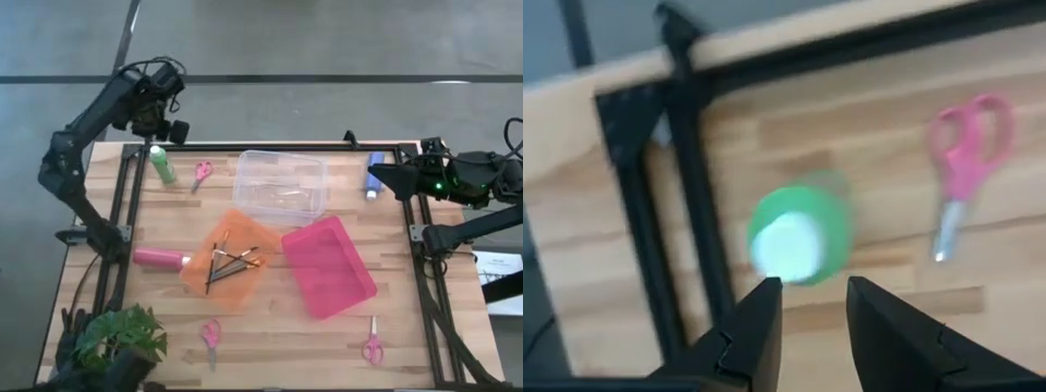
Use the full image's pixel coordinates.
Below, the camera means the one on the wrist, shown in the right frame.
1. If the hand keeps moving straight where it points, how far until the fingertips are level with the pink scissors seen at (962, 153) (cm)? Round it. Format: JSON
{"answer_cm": 19}
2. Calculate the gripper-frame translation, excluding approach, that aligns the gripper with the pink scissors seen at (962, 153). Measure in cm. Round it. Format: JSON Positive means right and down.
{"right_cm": 12, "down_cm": 0}
